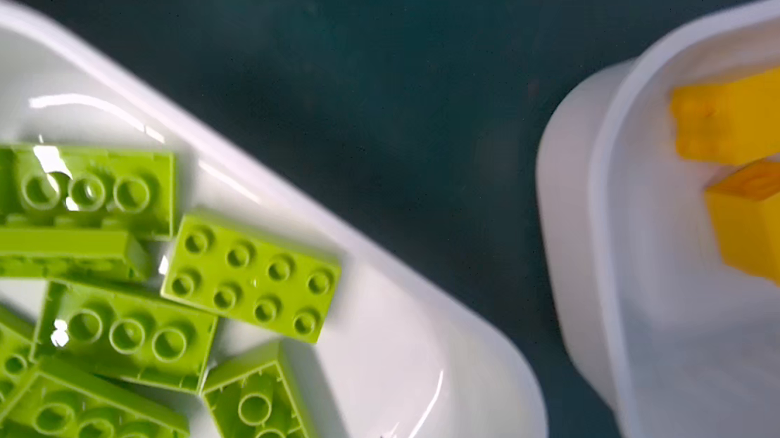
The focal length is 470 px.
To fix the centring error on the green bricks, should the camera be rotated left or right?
left
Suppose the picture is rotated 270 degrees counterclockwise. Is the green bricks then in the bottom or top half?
top
